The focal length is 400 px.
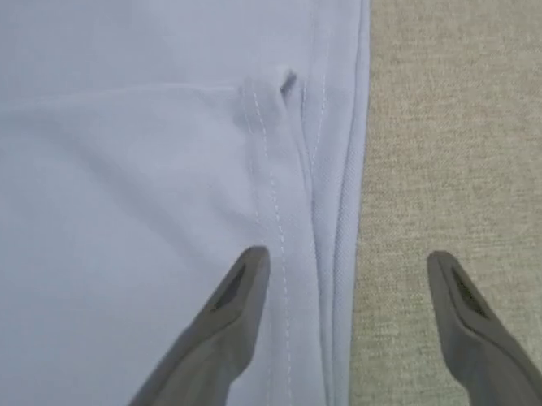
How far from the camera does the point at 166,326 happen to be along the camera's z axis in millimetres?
129

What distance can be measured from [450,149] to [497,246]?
38mm

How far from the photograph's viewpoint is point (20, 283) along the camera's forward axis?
0.142m

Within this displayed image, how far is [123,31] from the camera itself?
173 mm

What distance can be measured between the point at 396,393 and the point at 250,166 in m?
0.086

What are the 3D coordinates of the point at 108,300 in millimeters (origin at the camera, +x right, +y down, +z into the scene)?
(-51, 31, 135)

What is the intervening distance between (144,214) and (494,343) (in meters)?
0.113

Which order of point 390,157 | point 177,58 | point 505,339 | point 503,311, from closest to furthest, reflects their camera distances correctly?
point 505,339 < point 503,311 < point 390,157 < point 177,58

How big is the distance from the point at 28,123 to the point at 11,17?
2.32 inches

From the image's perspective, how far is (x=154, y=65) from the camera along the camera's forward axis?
0.164m

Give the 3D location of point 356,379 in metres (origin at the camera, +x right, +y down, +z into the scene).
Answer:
(0.026, 0.054, 0.116)

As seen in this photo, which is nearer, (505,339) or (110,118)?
(505,339)

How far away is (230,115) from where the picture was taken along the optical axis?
14.7 centimetres

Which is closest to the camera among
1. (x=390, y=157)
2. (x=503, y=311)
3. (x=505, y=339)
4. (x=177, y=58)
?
(x=505, y=339)

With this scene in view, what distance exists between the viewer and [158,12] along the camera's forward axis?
17.4 centimetres

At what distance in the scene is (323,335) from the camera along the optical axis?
0.121 m

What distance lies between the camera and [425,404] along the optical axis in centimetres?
11.2

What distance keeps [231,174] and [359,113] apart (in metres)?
0.051

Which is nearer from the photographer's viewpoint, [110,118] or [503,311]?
[503,311]

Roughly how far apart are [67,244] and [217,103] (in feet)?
0.228

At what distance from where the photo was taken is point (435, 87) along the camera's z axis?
0.144 meters

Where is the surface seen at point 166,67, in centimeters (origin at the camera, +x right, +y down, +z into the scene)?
(-3.9, -5.1, 16.2)

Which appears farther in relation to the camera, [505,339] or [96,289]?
[96,289]
